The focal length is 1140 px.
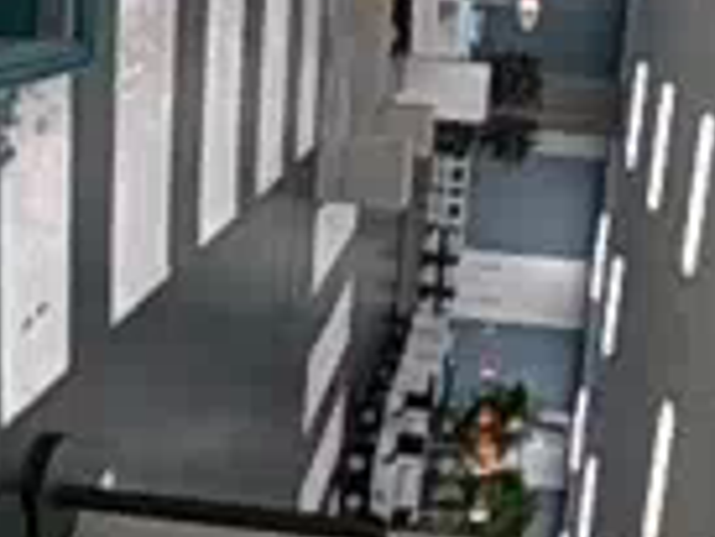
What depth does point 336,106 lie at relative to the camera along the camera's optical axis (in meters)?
6.79

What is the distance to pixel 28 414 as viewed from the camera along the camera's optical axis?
2.80 m

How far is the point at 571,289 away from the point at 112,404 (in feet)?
34.46

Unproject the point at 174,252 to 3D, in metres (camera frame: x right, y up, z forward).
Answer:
(-0.624, 0.057, 3.918)

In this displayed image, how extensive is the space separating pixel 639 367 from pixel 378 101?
4011 millimetres

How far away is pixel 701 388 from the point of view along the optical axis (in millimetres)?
7820

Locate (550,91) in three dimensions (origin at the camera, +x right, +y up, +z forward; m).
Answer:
(2.262, 2.081, 13.109)

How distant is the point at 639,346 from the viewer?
33.834ft

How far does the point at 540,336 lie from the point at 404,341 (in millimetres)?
1841

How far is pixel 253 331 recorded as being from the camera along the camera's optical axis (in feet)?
17.81

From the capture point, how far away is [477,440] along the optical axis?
10.85 meters

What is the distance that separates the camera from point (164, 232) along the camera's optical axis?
12.305 ft

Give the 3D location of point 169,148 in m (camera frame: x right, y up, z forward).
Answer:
(-0.615, 0.399, 3.732)

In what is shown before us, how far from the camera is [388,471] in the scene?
31.837ft

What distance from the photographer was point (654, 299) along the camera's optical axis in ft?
32.03
